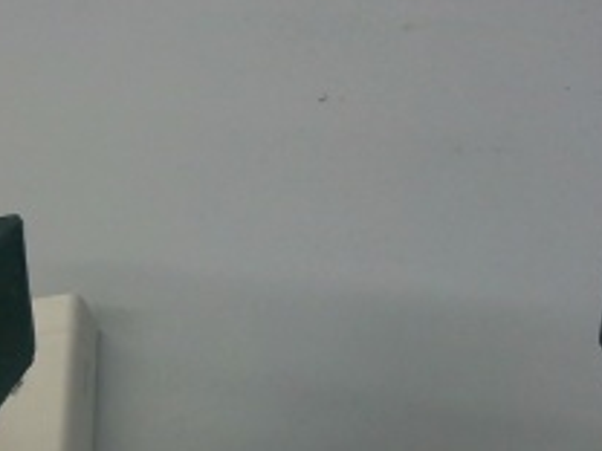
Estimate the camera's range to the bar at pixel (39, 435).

Roughly 5.6 inches

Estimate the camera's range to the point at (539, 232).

Roughly 7.6 inches

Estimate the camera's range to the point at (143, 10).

Roughly 10.8 inches

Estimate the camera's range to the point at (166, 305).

Roughly 7.2 inches

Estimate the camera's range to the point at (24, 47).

Roughly 10.3 inches

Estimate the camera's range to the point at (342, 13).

Roughly 10.4 inches

